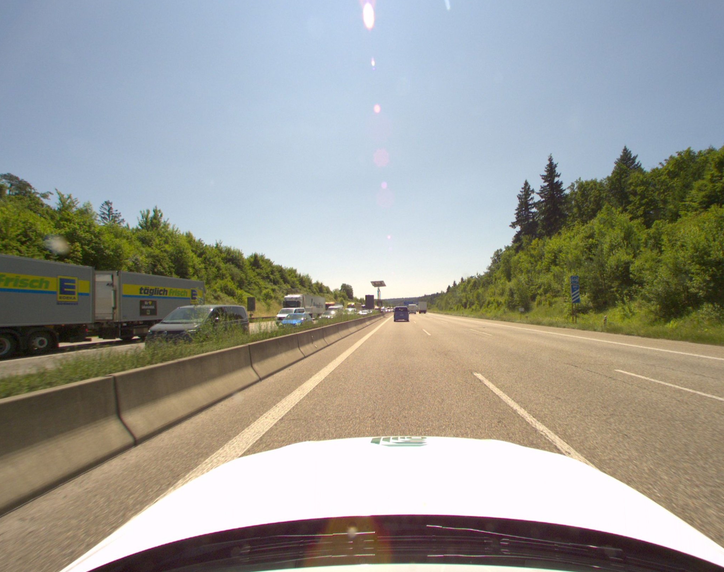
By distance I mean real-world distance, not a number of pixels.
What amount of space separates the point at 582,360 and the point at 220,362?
29.7 feet

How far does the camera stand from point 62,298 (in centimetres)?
1575

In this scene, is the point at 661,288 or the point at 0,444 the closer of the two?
the point at 0,444

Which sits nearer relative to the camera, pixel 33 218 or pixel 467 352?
pixel 467 352

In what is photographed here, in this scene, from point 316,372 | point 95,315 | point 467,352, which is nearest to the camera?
point 316,372

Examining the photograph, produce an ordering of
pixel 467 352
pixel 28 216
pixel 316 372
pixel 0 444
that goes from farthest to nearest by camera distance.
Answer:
pixel 28 216, pixel 467 352, pixel 316 372, pixel 0 444

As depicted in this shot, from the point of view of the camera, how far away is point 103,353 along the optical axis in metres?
5.00

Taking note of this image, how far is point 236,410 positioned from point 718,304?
24.8 m

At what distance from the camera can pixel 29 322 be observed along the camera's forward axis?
1433 centimetres

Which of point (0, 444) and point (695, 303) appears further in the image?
point (695, 303)

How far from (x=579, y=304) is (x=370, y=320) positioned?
2056 cm

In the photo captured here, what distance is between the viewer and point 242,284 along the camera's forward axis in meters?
73.4

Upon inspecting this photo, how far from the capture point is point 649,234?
27.6 meters

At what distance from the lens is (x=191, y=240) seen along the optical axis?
65.1m

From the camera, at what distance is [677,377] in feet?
20.8

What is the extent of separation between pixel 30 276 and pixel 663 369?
21.2m

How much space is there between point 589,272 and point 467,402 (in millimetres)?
34018

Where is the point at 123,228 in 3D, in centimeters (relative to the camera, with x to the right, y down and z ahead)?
(-3106, -726, 4910)

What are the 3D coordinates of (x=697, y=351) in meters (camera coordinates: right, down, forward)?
(10.80, 2.07, 9.90)

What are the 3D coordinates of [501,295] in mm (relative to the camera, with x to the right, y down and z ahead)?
(30122, 1930, 70802)

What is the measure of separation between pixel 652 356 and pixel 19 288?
72.1 ft

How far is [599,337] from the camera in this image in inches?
602

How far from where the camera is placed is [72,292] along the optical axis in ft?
53.2
